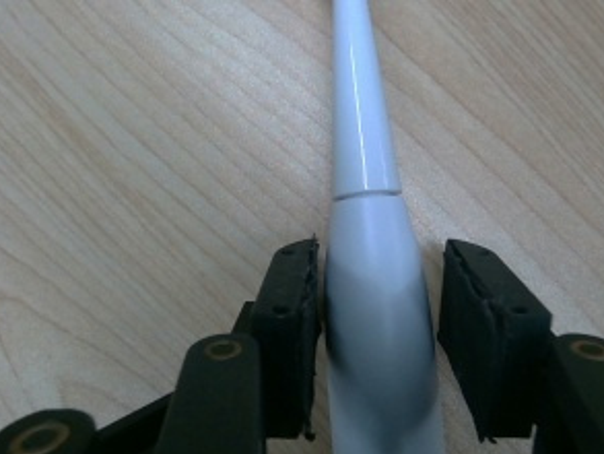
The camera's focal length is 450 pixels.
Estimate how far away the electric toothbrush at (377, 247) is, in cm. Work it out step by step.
True size ≈ 1.7 cm
Edges: (329, 251), (418, 245)
Apparent size = sqrt((418 - 329)^2 + (251 - 245)^2) = 89 px
Distance = focal length * true size / apparent size = 450 * 1.7 / 89 = 8.6 cm
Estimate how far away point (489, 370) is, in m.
0.074
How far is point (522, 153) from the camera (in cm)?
11.5
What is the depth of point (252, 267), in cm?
11.3
